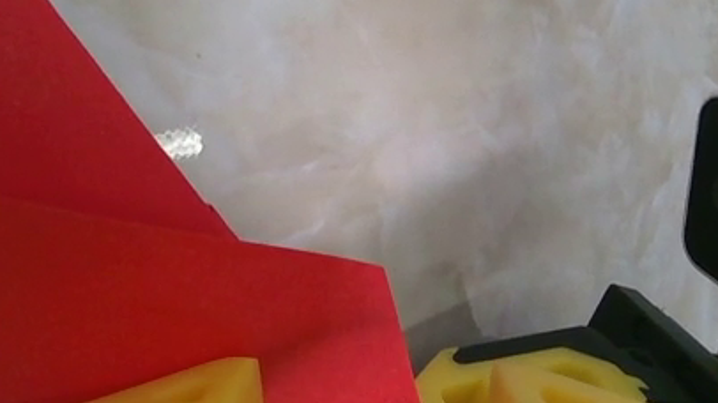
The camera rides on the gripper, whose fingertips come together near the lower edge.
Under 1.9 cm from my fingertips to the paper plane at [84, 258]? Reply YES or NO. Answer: NO
